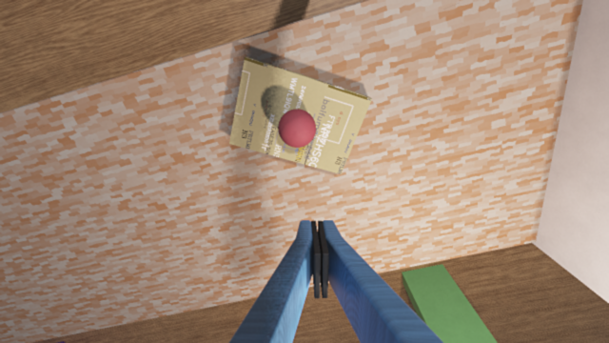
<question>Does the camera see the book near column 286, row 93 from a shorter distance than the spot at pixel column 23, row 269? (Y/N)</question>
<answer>Y.</answer>
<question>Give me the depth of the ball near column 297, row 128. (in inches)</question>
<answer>Approximately 15.1 in.</answer>
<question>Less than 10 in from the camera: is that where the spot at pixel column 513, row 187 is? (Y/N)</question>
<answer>N.</answer>
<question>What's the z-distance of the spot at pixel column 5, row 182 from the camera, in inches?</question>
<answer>Approximately 20.6 in.</answer>
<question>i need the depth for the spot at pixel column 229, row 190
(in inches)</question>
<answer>Approximately 21.3 in.</answer>
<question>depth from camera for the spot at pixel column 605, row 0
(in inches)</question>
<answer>Approximately 14.6 in.</answer>
